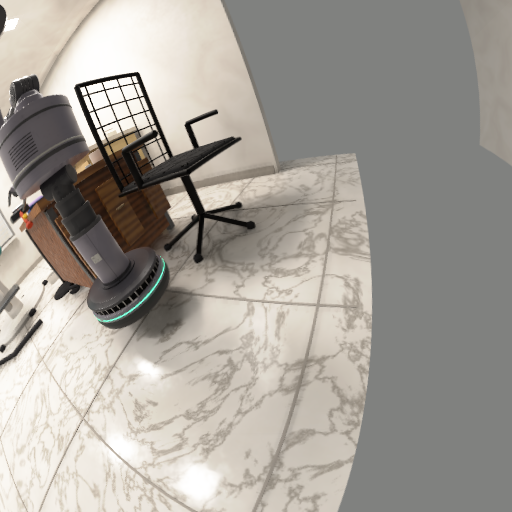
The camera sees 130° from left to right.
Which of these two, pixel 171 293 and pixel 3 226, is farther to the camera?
pixel 3 226

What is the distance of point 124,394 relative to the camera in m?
0.679

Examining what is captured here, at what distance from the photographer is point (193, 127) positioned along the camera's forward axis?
1.977 meters

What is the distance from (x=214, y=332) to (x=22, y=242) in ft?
16.311

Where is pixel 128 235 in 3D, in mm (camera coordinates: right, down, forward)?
(-824, -132, 1296)

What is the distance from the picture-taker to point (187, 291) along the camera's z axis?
3.537ft

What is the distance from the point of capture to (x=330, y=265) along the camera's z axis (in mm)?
932

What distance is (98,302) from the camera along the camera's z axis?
29.44 inches

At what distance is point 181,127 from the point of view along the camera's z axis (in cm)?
200.9

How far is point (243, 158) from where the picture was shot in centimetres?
206.8

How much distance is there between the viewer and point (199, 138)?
2.048m

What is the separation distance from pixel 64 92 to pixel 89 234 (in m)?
3.598

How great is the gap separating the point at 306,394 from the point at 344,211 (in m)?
1.006

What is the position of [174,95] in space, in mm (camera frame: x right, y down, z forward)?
(-820, -1615, 1769)

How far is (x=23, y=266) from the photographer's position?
9.222 feet

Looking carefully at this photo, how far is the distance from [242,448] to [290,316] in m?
0.483

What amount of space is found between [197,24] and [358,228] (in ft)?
7.192

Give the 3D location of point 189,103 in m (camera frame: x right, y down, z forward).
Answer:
(-0.653, -1.498, 1.801)

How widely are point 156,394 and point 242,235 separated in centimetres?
96.4

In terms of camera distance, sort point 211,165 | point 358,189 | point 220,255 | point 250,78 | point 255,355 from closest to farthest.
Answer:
1. point 255,355
2. point 220,255
3. point 358,189
4. point 250,78
5. point 211,165

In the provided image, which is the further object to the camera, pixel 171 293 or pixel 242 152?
pixel 242 152

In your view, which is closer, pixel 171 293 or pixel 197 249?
pixel 171 293

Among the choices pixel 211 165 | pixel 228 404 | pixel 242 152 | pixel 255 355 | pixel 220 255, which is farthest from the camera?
pixel 211 165
